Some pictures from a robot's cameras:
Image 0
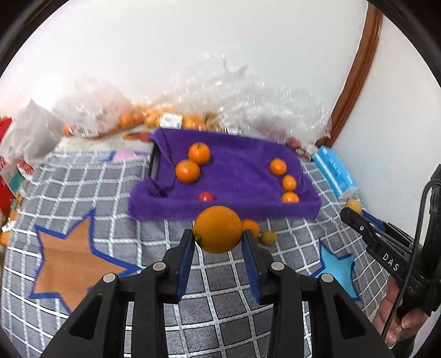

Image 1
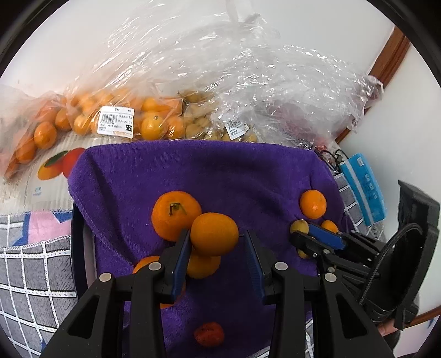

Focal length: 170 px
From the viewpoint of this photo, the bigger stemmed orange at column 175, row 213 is 0.12 m away.
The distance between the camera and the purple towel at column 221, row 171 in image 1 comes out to 0.19 m.
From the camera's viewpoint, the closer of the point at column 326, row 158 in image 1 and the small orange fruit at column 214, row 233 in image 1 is the small orange fruit at column 214, row 233 in image 1.
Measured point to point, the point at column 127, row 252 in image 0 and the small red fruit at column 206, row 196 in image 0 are 0.14 m apart.
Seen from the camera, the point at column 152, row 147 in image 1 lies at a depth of 0.15 m.
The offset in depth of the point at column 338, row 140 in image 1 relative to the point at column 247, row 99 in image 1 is 0.30 m.
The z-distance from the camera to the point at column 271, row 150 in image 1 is 0.21 m.
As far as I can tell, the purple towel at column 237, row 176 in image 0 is 0.33 m from the camera.
